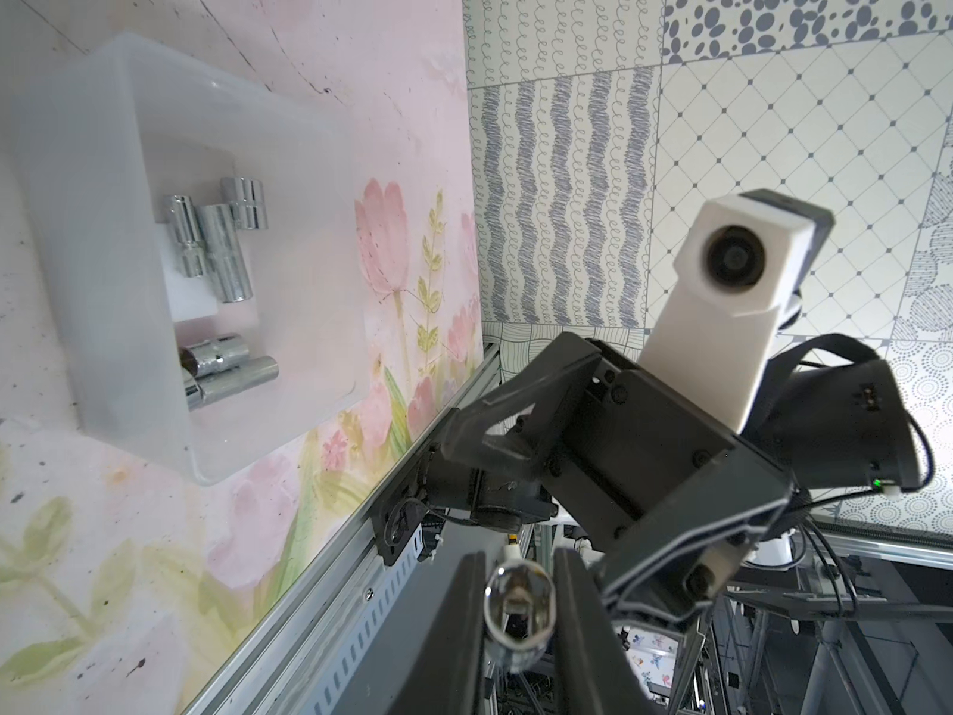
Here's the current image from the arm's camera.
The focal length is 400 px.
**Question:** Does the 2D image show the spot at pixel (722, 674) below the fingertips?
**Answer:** Yes.

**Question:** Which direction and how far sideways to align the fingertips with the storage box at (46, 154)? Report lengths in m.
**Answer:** Roughly 0.172 meters to the left.

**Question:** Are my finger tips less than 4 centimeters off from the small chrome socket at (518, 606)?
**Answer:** Yes.

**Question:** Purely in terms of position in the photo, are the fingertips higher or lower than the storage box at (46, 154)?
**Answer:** In the photo, the fingertips appear lower than the storage box at (46, 154).

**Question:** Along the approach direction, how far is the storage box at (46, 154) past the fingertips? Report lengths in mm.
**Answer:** Close to 98 millimeters.

